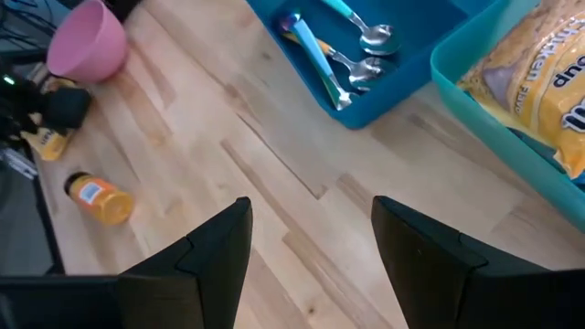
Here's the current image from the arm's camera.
| the small jar at column 108, row 202 L/R of the jaws | left |
| the yellow snack bag at column 525, row 81 side relative to gripper (left/right) | right |
| forward reach from the fingertips to the yellow snack bag at column 525, row 81 | 10.6 cm |
| gripper approach distance the small jar at column 108, row 202 | 25.7 cm |
| fingers-to-yellow snack bag at column 525, row 81 vertical offset, gripper frame | up: 3.7 cm |
